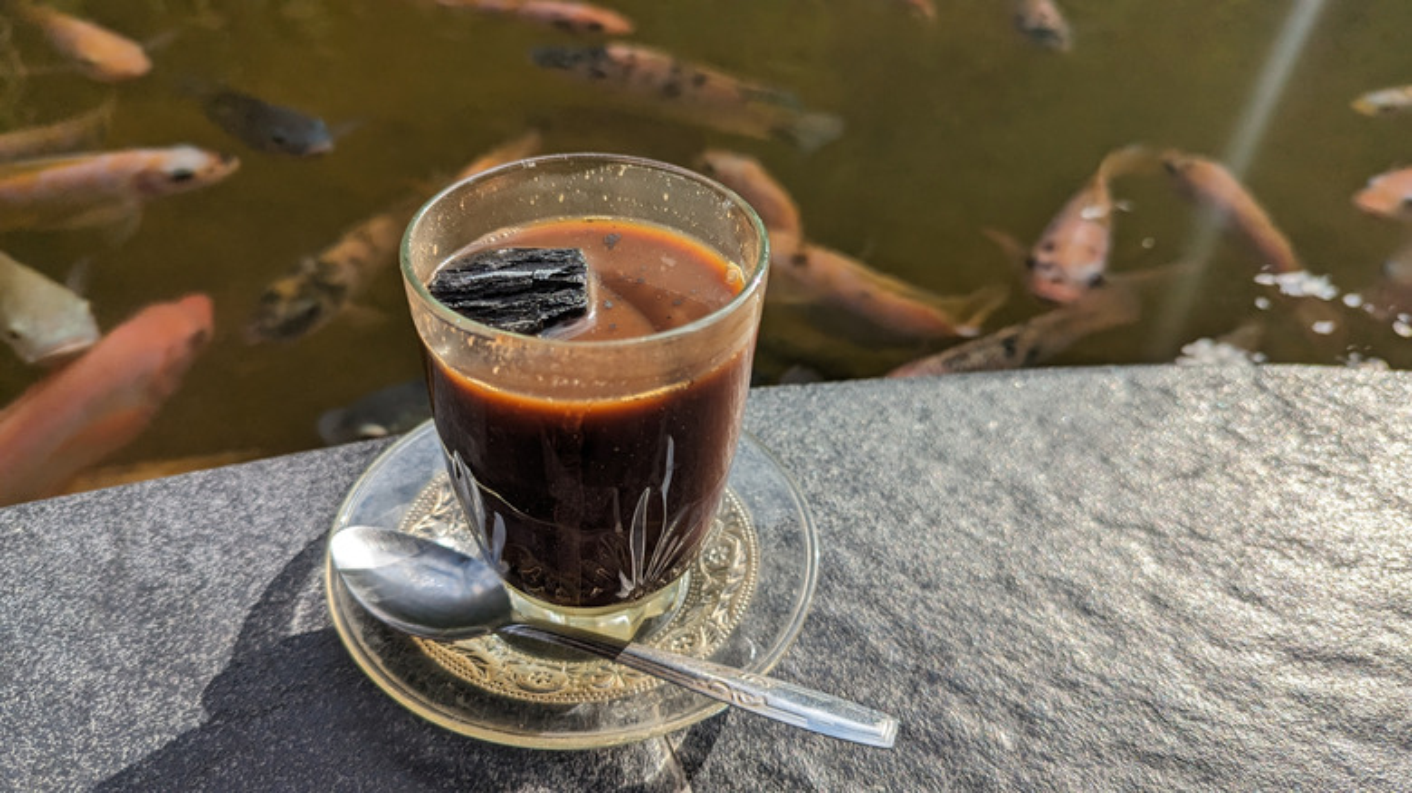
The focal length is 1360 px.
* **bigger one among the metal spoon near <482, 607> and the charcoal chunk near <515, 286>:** The metal spoon.
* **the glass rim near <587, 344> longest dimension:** 77 millimetres.
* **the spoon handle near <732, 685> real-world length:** 89 millimetres.
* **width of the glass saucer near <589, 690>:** 110 millimetres.
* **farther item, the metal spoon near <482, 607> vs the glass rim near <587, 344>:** The metal spoon.
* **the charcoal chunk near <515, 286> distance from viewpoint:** 296 millimetres.
